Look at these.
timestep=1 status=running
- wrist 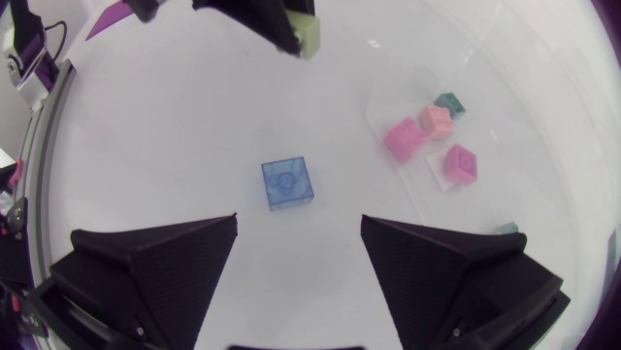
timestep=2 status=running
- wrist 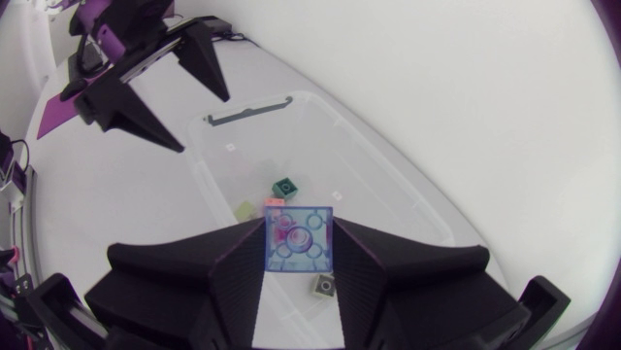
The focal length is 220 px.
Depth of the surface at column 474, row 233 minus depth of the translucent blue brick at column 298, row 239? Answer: 0.347 metres
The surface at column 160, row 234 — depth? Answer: 0.281 metres
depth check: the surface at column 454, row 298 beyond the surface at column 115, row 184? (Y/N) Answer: N
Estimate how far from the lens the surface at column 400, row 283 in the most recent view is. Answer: 0.039 metres
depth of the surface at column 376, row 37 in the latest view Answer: 0.472 metres
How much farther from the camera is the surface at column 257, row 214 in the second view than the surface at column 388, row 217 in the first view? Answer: 0.179 metres
